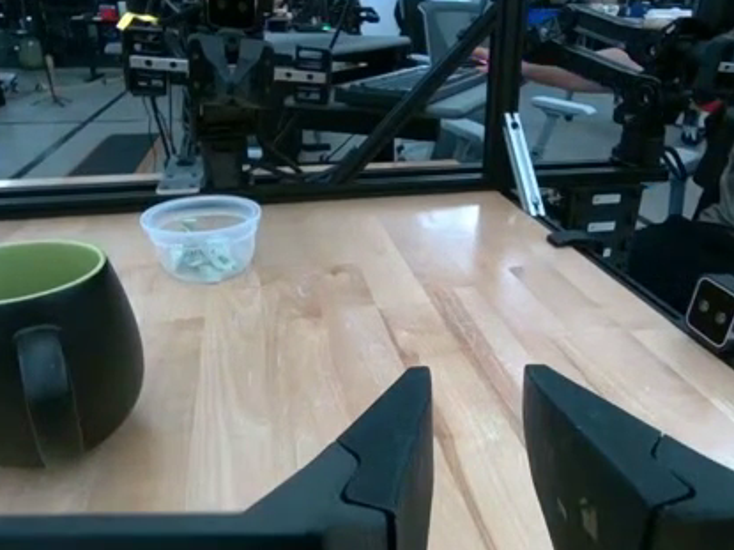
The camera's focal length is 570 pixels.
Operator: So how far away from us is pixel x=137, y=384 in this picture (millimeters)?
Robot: Approximately 353 millimeters.
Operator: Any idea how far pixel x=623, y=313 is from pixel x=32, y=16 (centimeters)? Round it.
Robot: Approximately 519 centimeters.
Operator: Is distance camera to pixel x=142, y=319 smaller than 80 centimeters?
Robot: Yep.
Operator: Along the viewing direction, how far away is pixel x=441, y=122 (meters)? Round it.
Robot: Approximately 1.14 meters.
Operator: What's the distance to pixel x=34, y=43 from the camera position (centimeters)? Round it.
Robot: Approximately 456 centimeters.
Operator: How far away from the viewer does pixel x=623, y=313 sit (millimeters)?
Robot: Approximately 481 millimeters.
